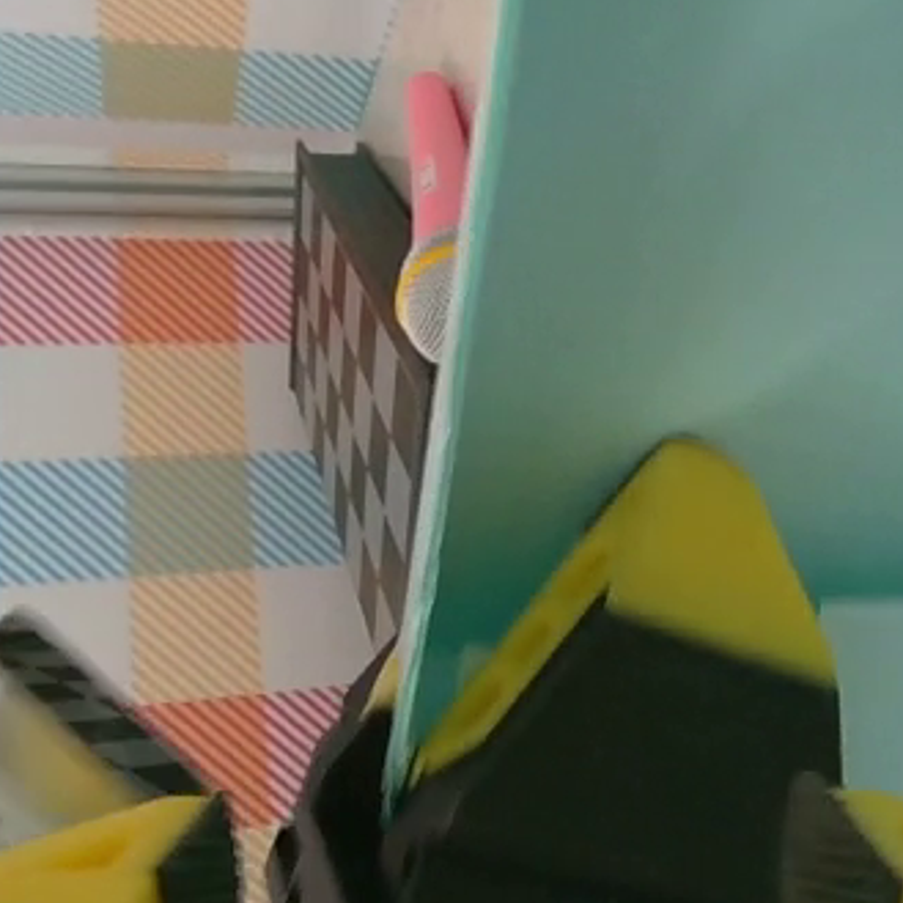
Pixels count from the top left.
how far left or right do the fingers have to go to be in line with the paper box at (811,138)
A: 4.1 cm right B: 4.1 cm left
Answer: A
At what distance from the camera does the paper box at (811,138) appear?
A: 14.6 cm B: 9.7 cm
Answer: A
